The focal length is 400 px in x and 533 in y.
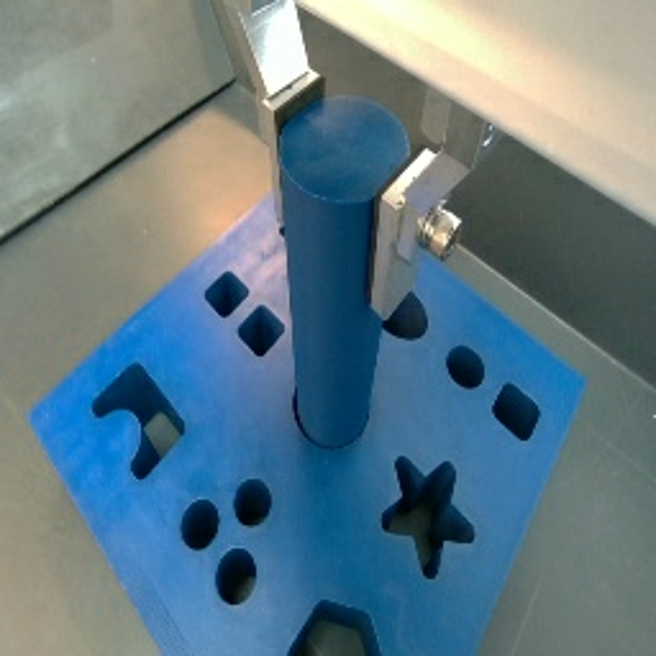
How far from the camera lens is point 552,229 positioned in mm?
295

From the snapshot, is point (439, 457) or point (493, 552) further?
point (439, 457)

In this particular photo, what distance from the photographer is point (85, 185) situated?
0.377 metres

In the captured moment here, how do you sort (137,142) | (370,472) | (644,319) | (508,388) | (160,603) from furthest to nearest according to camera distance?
(137,142)
(644,319)
(508,388)
(370,472)
(160,603)

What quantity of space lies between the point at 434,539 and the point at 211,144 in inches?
13.49

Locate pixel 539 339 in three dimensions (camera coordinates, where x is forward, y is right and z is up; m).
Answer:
(0.306, 0.168, -0.007)

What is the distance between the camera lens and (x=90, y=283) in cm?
32.3

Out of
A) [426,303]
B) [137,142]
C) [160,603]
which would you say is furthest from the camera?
[137,142]

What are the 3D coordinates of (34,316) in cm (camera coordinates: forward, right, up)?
(30.7, -22.2, 0.7)

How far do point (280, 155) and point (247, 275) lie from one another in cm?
14.9

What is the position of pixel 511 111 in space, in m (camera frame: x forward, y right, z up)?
(0.074, 0.036, 0.030)

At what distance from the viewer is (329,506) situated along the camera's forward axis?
197 mm

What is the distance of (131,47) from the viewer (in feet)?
1.303

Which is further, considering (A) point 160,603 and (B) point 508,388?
(B) point 508,388

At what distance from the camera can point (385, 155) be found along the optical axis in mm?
117

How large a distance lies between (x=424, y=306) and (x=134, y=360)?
6.98 inches

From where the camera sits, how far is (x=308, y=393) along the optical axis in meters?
0.176

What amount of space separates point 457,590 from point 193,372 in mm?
160

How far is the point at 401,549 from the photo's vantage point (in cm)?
18.9

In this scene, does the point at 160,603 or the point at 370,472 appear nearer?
the point at 160,603

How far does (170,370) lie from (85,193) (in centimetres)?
22.6

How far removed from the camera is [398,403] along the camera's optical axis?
0.223 metres

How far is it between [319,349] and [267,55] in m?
0.077
